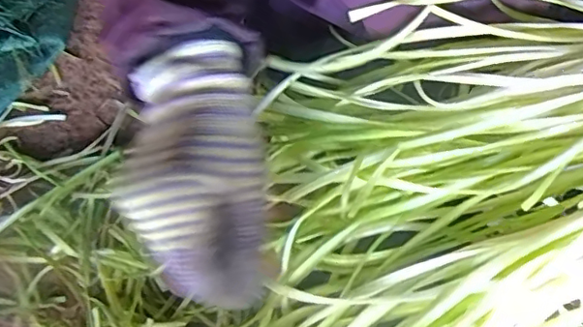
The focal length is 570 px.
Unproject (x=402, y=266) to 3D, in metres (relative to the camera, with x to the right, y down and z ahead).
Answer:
(0.064, 0.057, 0.327)

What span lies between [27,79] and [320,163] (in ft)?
1.48

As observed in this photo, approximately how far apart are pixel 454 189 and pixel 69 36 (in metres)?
0.54

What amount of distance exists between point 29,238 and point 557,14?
55.3 centimetres

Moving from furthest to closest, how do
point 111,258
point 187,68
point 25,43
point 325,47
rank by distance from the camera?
point 25,43, point 111,258, point 325,47, point 187,68

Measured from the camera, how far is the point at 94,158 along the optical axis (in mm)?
649

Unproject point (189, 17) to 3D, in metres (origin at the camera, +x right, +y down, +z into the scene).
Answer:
(-0.056, -0.082, 0.316)

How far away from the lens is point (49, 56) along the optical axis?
2.237 feet

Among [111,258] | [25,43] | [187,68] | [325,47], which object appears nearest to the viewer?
[187,68]

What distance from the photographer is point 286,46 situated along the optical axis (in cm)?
40.5

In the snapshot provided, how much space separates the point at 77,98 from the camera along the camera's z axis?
0.68m

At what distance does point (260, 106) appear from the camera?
1.257ft

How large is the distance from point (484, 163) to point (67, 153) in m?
0.49

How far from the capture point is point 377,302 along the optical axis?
0.33 m

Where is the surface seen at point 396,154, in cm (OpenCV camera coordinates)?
(6.2, -0.6, 32.7)

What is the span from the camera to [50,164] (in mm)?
655

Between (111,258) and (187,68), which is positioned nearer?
(187,68)

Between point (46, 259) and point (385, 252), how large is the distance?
425 millimetres

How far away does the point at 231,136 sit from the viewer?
31.8 cm

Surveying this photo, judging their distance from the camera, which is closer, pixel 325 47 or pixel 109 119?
pixel 325 47

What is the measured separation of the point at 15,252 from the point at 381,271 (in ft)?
1.47

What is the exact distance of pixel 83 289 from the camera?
0.61 m
